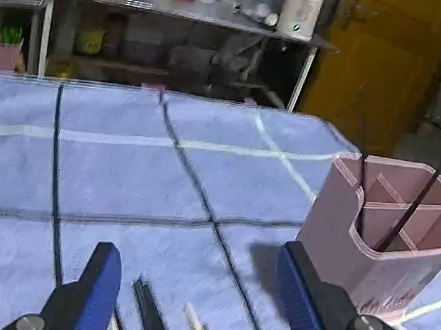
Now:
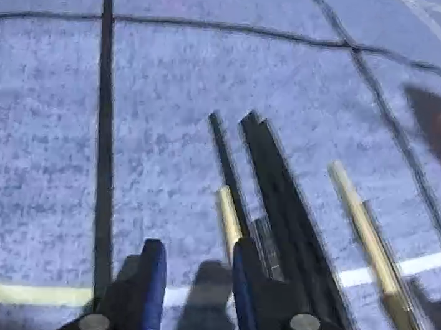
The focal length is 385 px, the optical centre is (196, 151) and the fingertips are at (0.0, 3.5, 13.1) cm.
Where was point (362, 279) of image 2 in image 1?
out of view
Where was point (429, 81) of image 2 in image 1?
[277, 235]
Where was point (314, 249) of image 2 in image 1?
out of view
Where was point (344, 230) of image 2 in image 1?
out of view
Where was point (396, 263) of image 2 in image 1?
out of view
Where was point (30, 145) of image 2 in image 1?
[22, 299]
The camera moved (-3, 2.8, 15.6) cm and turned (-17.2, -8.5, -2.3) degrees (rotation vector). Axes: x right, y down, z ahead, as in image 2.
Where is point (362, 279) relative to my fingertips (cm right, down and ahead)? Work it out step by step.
Match in image 1: out of view, so can't triangulate
Estimated depth ≈ 14.3 cm
Right of the camera ≈ 6.9 cm
Down from the camera ≈ 5.3 cm
From the fingertips = (right, down, depth) - fingertips = (6.9, 5.3, 14.3) - (0.0, 3.5, 13.1) = (6.9, 1.8, 1.2) cm
Between the fingers? no
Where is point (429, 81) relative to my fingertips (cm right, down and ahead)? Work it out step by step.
Match in image 1: (277, 235)
Lens distortion: too large to triangulate
Estimated depth ≈ 25.6 cm
Right of the camera ≈ 18.1 cm
Down from the camera ≈ -5.5 cm
From the fingertips = (right, down, depth) - fingertips = (18.1, -5.5, 25.6) - (0.0, 3.5, 13.1) = (18.1, -9.0, 12.5) cm
Between the fingers? no
